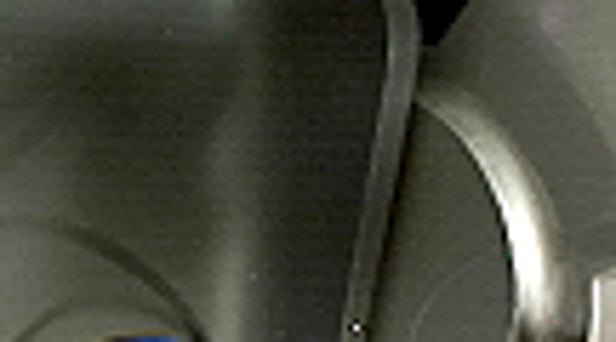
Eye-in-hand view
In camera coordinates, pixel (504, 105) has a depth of 13.6 cm.
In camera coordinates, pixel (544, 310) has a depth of 12.8 cm.
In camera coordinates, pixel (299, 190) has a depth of 16.2 cm.
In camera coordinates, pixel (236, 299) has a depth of 18.0 cm.
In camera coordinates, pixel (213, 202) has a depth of 16.7 cm.
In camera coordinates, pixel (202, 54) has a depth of 15.2 cm.
